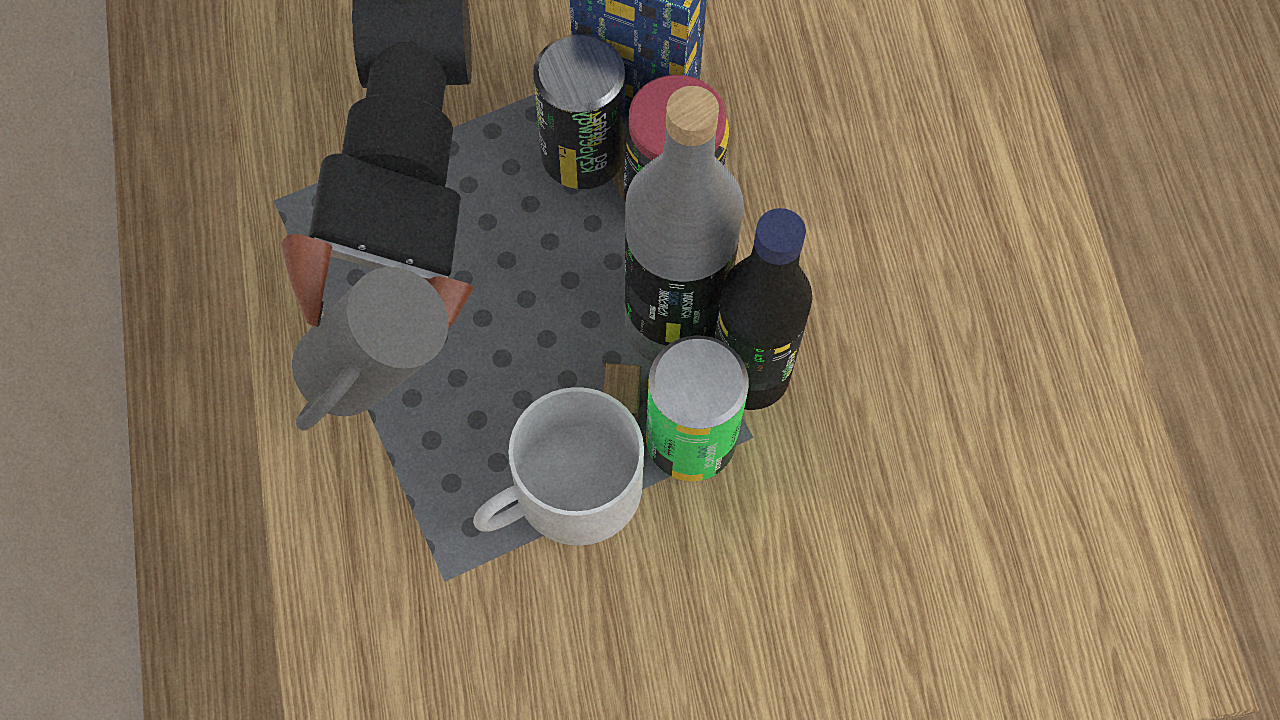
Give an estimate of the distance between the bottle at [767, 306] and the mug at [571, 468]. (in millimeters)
~214 mm
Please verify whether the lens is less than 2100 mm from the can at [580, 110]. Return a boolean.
true
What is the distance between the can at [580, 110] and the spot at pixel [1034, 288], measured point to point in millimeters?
~376 mm
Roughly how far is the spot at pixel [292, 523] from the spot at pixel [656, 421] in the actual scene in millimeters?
~278 mm
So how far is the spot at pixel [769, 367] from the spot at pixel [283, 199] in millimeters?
~414 mm
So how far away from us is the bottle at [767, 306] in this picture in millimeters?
~956 mm
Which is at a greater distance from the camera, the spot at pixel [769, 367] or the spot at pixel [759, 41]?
the spot at pixel [759, 41]
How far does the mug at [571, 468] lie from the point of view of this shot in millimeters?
~1081 mm
